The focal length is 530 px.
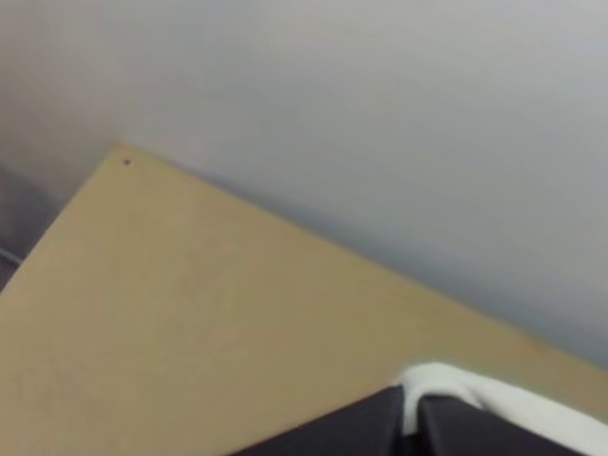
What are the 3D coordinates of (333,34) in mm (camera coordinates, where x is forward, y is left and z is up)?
(483, -23, 187)

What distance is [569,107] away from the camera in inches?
18.32

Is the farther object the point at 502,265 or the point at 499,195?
the point at 502,265

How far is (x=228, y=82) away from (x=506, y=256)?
1.272 ft

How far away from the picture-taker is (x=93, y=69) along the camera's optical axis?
22.37 inches

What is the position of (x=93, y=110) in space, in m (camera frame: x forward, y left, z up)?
(0.609, 0.267, 0.147)

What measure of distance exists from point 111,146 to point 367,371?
41.8 cm

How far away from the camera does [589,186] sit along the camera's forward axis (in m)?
0.52

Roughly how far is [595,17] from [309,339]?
0.42 m

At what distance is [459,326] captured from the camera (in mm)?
616

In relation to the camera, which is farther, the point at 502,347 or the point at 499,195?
the point at 502,347

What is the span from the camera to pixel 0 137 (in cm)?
67.8

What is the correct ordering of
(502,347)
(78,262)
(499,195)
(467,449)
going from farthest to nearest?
(502,347) → (499,195) → (78,262) → (467,449)

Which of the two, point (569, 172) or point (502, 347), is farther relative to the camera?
point (502, 347)

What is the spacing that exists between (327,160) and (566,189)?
0.27 metres

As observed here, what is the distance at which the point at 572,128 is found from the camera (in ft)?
1.57

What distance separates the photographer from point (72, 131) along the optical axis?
25.14 inches

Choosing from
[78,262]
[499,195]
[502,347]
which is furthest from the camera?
[502,347]

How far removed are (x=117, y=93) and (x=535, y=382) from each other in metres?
0.62

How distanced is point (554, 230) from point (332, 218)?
0.879 feet

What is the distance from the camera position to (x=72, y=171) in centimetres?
68.5

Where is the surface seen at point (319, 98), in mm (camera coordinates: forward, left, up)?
(533, -14, 134)

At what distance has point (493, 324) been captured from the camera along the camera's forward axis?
63.9 centimetres
